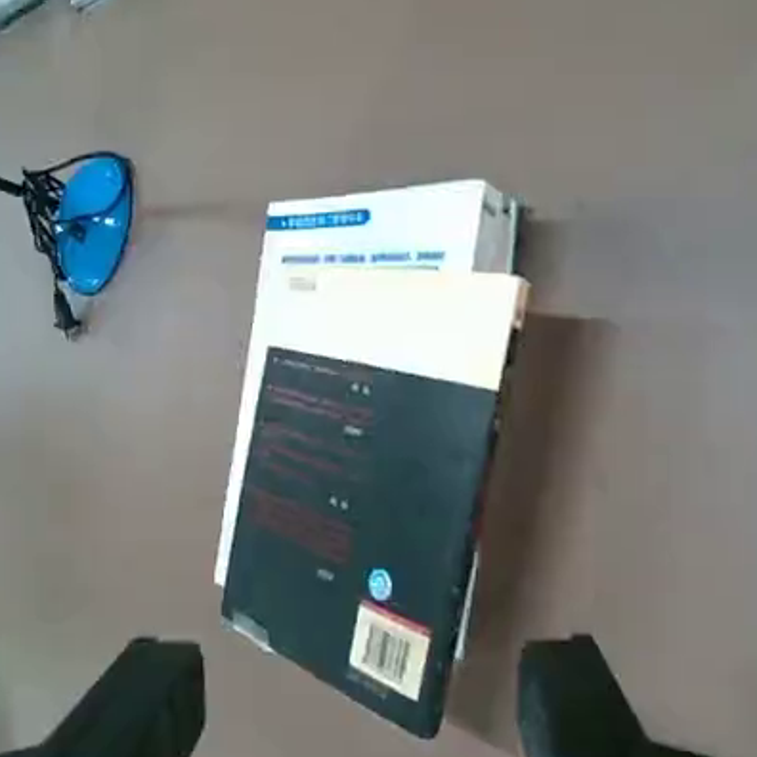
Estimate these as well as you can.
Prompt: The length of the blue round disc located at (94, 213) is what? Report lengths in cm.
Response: 13.6 centimeters.

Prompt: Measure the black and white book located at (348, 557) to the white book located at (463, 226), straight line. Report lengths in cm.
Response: 16.8 centimeters.

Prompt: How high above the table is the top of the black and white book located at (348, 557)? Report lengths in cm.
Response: 6.2 centimeters.

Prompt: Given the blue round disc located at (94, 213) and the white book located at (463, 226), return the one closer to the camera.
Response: The white book.

